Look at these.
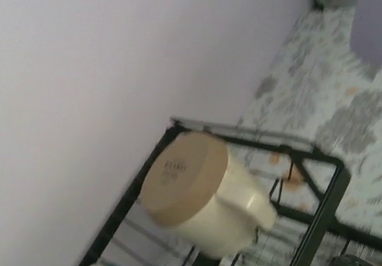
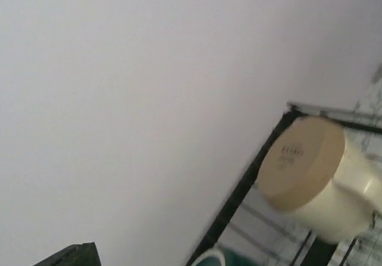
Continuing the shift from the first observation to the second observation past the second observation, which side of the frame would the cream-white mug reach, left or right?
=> right
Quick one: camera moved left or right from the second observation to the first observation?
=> right
